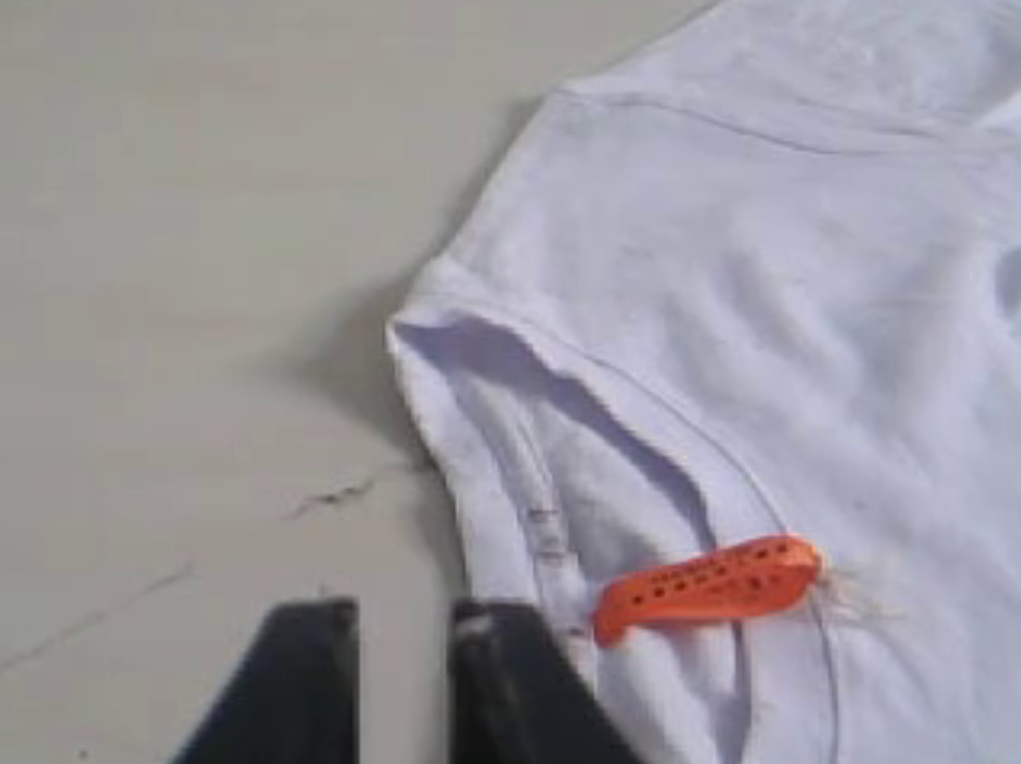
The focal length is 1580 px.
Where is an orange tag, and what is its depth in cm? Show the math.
Position in the image: (701, 589)
Edge pixels: (592, 619), (822, 562)
Span in the image = sqrt((822 - 592)^2 + (619 - 562)^2) = 237 px
Real span ≈ 5.2 cm
Distance = focal length * real span / span in the image = 1580 * 5.2 / 237 = 34.7 cm
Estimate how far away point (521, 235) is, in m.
0.482
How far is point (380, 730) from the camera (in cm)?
32.8
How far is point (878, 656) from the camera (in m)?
0.347
